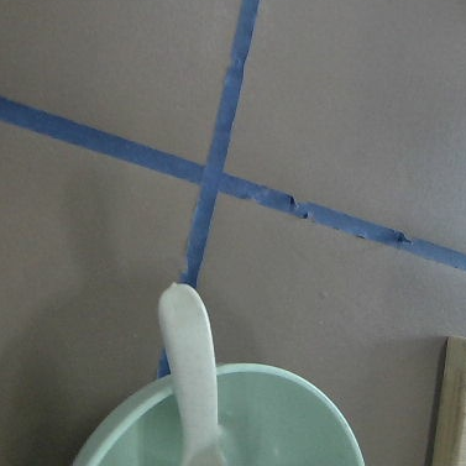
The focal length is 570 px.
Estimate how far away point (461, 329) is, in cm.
35.8
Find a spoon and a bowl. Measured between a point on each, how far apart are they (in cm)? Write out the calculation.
Spoon: at (184, 326), depth: about 22.8 cm
Bowl: at (278, 422), depth: about 25.3 cm
Offset in the image plane: about 6.2 cm
Depth offset = 25.3 - 22.8 = 2.5 cm
Straight-line distance = sqrt(offset in the image plane^2 + depth offset^2) = sqrt(6.2^2 + 2.5^2) = 6.7 cm
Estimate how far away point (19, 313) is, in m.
0.238
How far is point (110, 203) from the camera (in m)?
0.259
